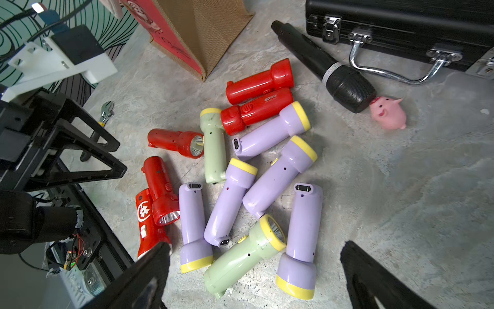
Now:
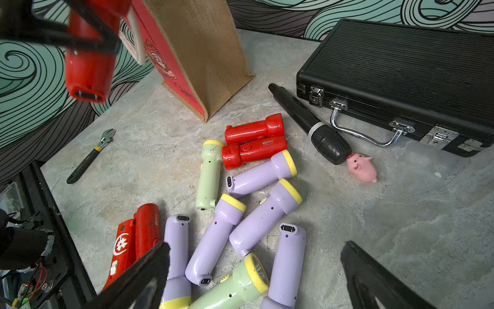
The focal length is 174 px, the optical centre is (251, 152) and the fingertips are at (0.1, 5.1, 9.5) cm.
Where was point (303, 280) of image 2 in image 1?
[321, 235]
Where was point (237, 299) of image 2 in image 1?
[256, 257]
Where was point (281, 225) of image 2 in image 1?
[295, 185]
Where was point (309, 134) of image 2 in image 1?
[324, 80]
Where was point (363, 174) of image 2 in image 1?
[389, 120]
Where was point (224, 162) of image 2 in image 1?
[225, 128]
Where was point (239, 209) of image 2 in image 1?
[250, 172]
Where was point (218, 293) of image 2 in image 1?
[237, 252]
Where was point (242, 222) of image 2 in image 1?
[254, 185]
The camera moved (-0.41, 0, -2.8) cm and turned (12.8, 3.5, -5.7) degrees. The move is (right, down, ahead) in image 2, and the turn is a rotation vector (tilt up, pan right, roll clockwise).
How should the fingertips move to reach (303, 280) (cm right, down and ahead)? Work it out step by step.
Match in image 1: (321, 235)
Lens distortion: small, but non-square pixels can throw off triangulation
Depth by eye ≈ 24.3 cm
Right of the camera ≈ 7.2 cm
Down from the camera ≈ 16.6 cm
From the fingertips = (right, down, depth) - fingertips = (7.2, 16.6, 24.3) - (0.1, 5.1, 9.5) = (7.1, 11.5, 14.8) cm
If I closed now, would that point be between the fingertips? no
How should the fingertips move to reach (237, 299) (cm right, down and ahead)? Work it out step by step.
Match in image 1: (256, 257)
Lens distortion: small, but non-square pixels can throw off triangulation
Depth by eye ≈ 22.3 cm
Right of the camera ≈ -1.8 cm
Down from the camera ≈ 17.6 cm
From the fingertips = (right, down, depth) - fingertips = (-1.8, 17.6, 22.3) - (0.1, 5.1, 9.5) = (-1.9, 12.5, 12.8) cm
If I closed now, would that point be between the fingertips? no
